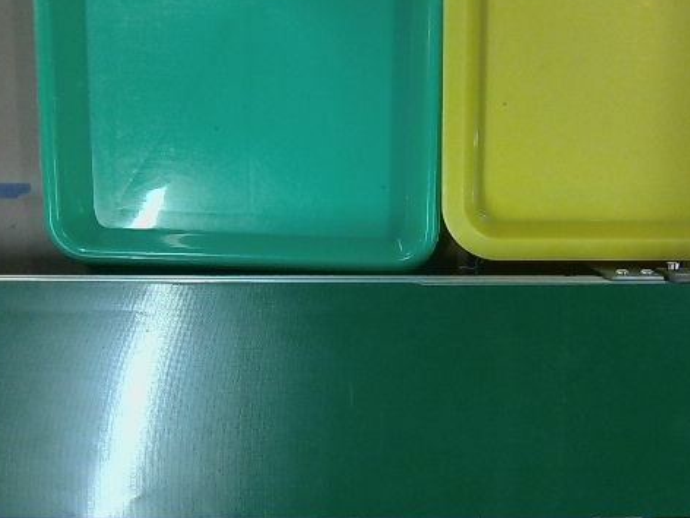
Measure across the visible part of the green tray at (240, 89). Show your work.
Real span ≈ 24.8 cm
Opposite edges: (40, 103), (437, 103)
Span in the image = 437 - 40 = 397 px
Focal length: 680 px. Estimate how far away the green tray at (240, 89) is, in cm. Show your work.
Depth = focal length × real span / span in the image = 680 × 24.8 / 397 = 42.5 cm
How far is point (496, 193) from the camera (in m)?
0.46
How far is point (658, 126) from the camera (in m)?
0.45
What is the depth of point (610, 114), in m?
0.45
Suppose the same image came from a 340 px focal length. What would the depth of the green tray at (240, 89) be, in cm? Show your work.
Depth = focal length × real span / span in the image = 340 × 24.8 / 397 = 21.2 cm
